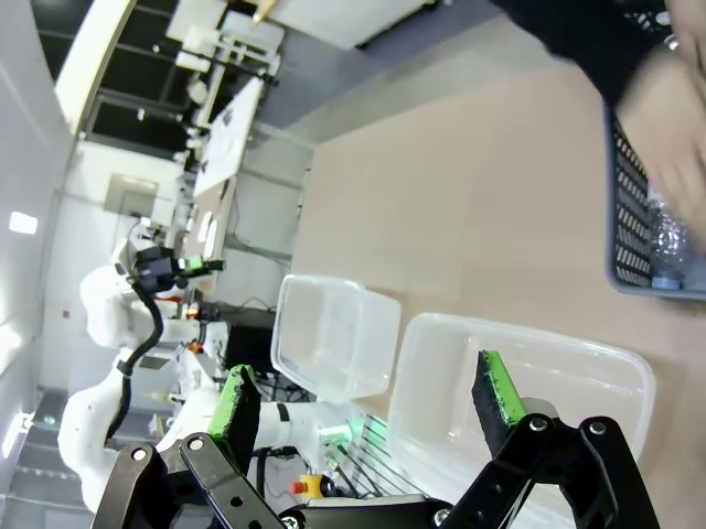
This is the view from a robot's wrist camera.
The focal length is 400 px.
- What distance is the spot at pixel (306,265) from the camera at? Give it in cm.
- 102.9 cm
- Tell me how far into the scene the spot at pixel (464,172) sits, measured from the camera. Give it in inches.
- 24.2 in
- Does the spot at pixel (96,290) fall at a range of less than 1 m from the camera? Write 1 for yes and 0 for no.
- 1
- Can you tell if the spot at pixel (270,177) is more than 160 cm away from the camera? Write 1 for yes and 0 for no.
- 1
